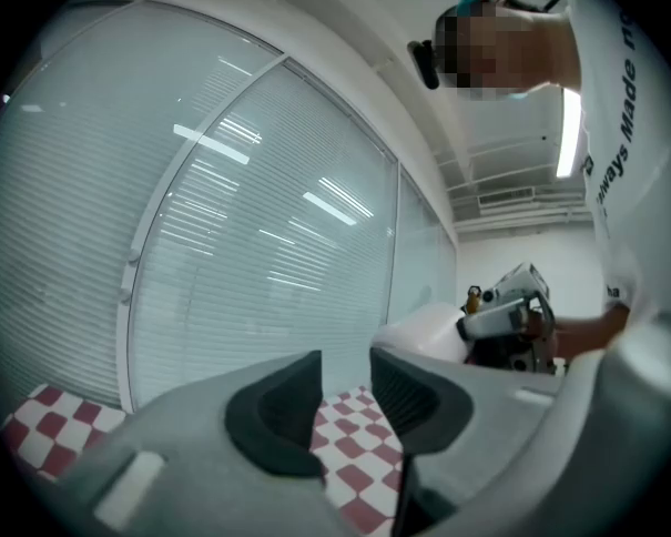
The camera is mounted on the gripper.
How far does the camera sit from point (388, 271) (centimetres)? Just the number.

106.3

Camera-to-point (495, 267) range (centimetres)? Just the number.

228.7

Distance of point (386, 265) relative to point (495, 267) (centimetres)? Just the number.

280.6

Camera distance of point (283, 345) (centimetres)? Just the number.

57.9

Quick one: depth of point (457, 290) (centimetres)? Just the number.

263.9

